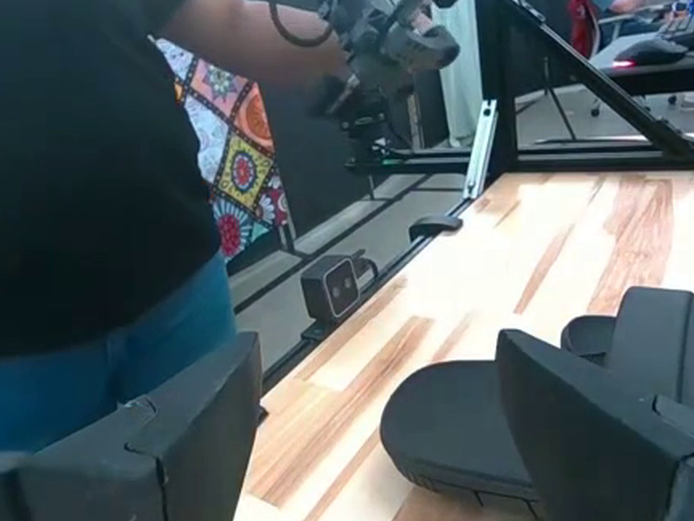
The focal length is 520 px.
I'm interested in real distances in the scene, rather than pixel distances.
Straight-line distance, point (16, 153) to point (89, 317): 15.0 cm.
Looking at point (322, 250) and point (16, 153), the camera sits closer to point (16, 153).
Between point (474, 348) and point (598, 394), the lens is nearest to point (598, 394).
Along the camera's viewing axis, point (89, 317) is 45.9 cm out.
